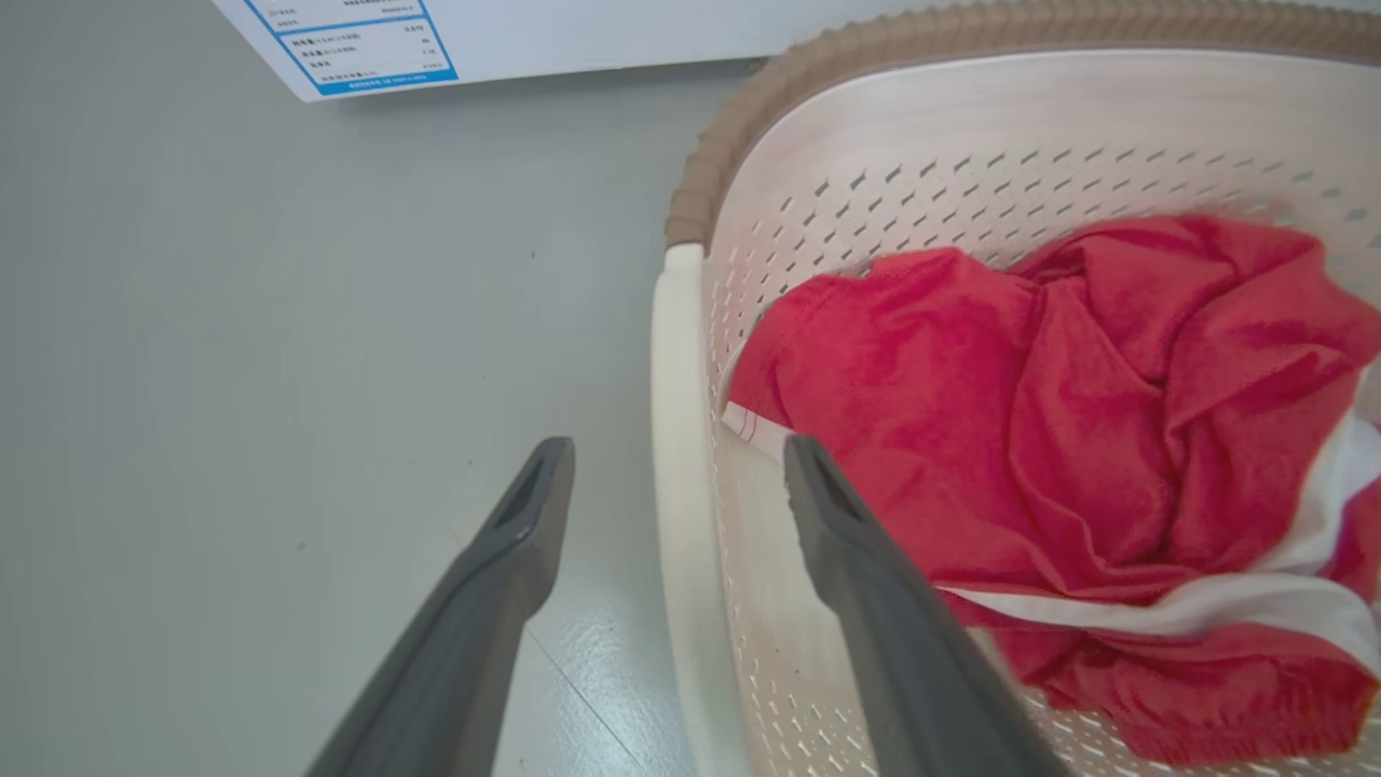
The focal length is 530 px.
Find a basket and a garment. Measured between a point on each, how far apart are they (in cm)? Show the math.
Basket: pixel (971, 127), depth ≈ 16.3 cm
Garment: pixel (1076, 411), depth ≈ 20.5 cm
Offset in the image plane ≈ 10.8 cm
Depth offset = 20.5 − 16.3 = 4.2 cm
Straight-line distance = √(offset in the image plane² + depth offset²) = √(10.8² + 4.2²) = 11.6 cm
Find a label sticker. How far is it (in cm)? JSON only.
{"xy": [361, 44], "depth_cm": 23.2}
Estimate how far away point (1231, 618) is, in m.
0.16
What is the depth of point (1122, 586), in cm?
18.6
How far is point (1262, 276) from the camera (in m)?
0.18
